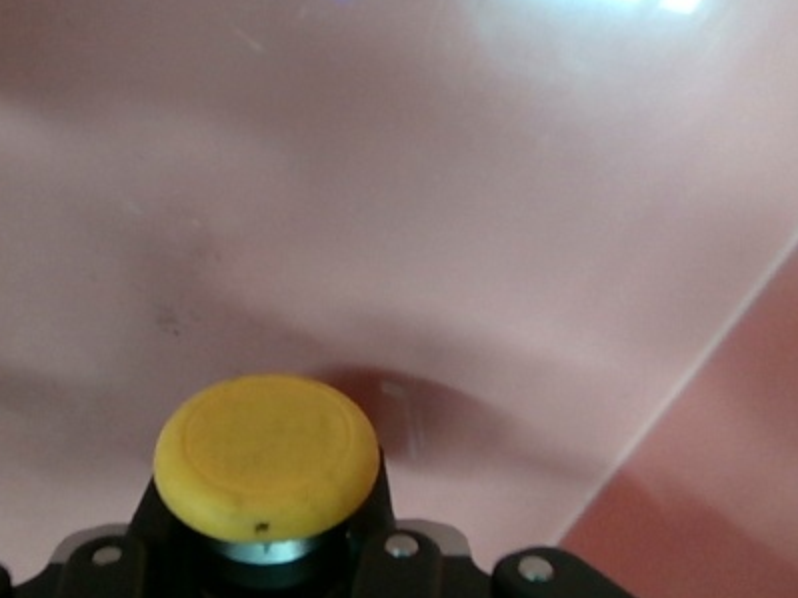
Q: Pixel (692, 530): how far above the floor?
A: 2.6 cm
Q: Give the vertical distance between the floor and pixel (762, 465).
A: 2.8 cm
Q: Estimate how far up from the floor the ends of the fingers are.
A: 1.6 cm
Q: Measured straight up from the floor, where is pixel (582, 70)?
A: 0.0 cm
